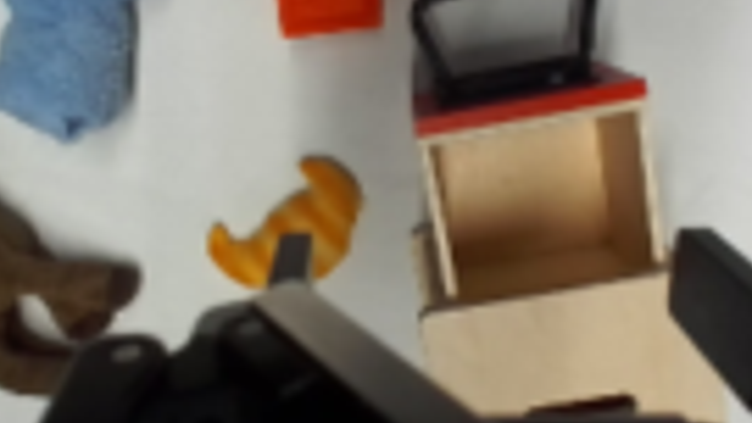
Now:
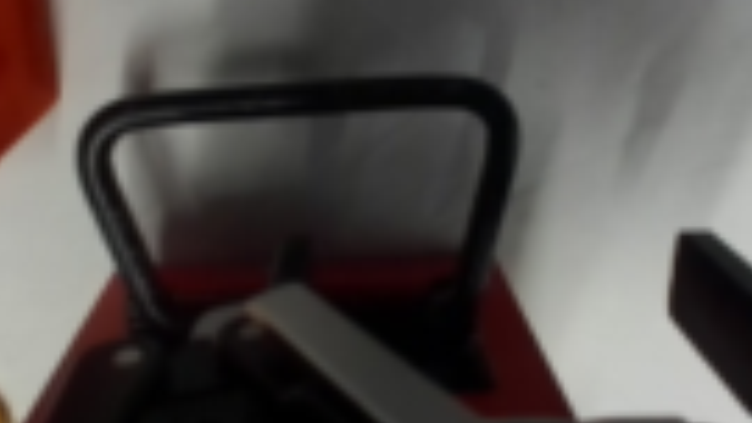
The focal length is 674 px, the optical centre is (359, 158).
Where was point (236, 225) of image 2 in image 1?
[464, 63]
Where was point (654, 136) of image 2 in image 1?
out of view
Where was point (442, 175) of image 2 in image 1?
[560, 20]
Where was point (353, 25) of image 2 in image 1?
out of view
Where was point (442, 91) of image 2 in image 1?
out of view
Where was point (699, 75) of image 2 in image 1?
out of view
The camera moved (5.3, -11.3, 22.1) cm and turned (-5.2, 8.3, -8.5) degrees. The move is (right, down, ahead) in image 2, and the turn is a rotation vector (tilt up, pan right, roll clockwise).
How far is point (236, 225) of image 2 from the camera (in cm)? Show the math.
In image 1: (464, 63)
Lens distortion: small
Without the rotation = (464, 63) rotated by (5.2, -8.3, 8.5) degrees = (384, 11)
Disparity in y = 11 - 225 = -214 px
Pixels from centre = 11 - 158 = -147 px
Depth = (focal length * move down - pixels from centre * move ahead) / disparity = (674 * (-11.3) - (-147) * 22.1) / (-214) = (-7616.2 - (-3248.7)) / (-214) = -4367.5 / (-214) = 20.4 cm
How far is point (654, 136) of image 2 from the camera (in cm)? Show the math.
In image 1: out of view, so can't triangulate
Estimated depth ~ 19.7 cm
